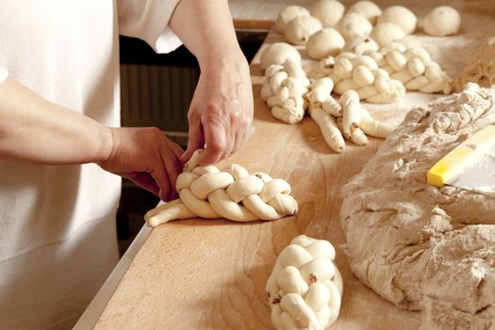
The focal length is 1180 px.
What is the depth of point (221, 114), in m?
1.767
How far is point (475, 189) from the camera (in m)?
1.618
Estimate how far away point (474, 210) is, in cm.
159.5
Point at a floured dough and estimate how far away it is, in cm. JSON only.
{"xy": [225, 195], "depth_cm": 173.5}
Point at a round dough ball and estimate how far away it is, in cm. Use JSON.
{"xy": [278, 55], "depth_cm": 227.3}
